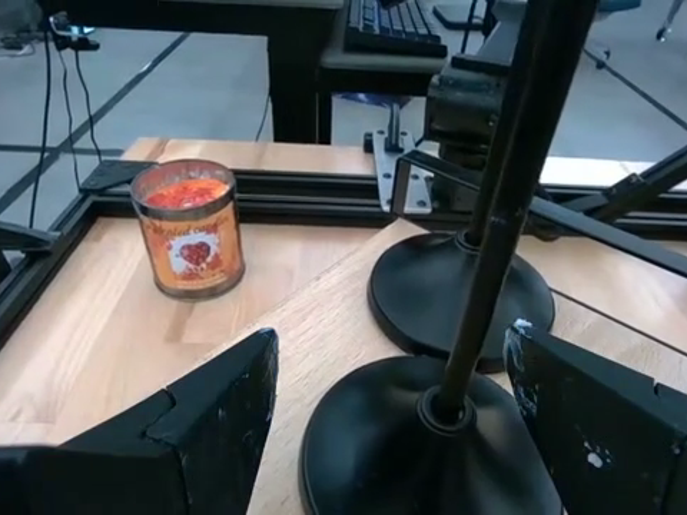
more remote of the spot at pixel column 686, row 271 and the spot at pixel column 99, row 145: The spot at pixel column 99, row 145.
the spot at pixel column 684, row 59 depth (from camera): 4.05m.
the spot at pixel column 465, row 479 depth value: 0.11m.
depth reading for the spot at pixel column 82, row 103: 2.74m.
the spot at pixel column 588, row 258 z-depth: 0.45m.
the spot at pixel column 85, row 138 distance from viewpoint: 2.42m.
